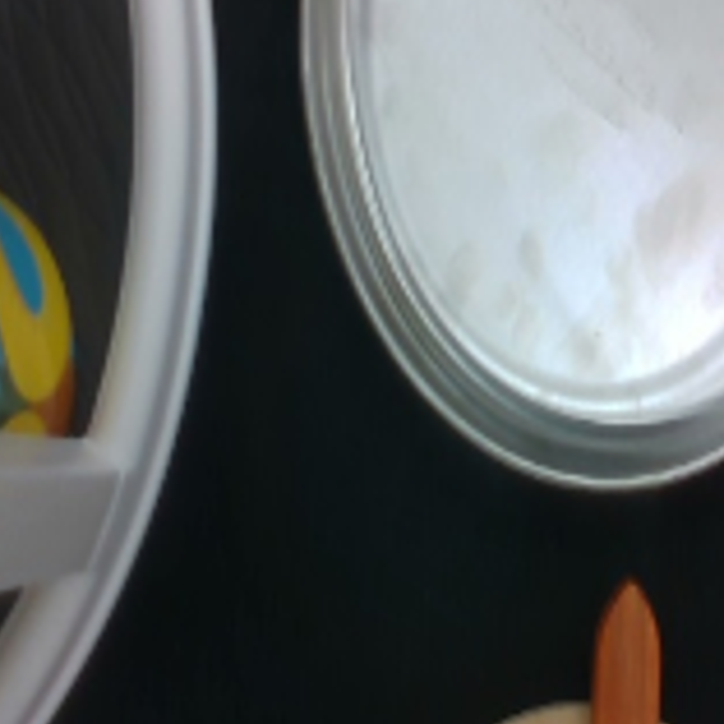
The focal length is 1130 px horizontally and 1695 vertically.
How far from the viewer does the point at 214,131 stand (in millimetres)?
308

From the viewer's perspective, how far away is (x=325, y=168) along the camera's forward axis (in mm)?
311

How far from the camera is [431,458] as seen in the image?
315 mm

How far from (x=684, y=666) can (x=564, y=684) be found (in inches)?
1.31

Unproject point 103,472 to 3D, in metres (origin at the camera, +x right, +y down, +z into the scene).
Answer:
(-0.060, 0.017, 0.269)

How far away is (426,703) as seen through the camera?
1.021ft

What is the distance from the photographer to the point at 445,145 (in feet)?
1.04

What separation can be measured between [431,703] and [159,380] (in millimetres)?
94

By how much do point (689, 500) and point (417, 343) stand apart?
81mm

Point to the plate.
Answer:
[611,177]

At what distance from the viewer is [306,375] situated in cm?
31.8

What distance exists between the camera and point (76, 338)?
0.30 m

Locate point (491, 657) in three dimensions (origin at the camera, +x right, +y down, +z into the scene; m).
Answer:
(0.036, 0.055, 0.311)

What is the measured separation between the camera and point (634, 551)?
12.18 inches

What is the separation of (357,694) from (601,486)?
77 millimetres
